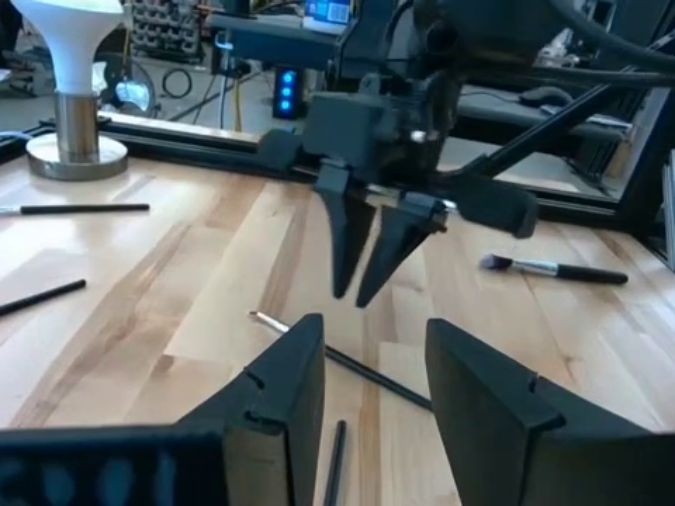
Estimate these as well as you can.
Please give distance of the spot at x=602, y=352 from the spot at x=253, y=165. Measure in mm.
Estimated: 410 mm.
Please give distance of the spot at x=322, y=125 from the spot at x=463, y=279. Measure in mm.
Estimated: 216 mm.
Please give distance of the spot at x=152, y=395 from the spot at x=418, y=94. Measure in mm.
Estimated: 225 mm.
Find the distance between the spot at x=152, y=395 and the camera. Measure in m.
About 0.243 m.
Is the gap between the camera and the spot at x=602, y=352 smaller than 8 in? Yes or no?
No
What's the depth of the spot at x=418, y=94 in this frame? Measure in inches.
Maybe 10.5 in.
